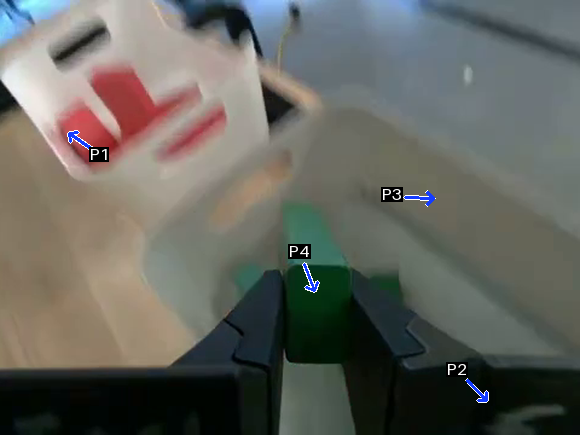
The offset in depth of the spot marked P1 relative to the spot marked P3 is 9.4 cm.
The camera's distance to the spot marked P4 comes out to 8.8 cm.
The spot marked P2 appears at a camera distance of 3.9 cm.
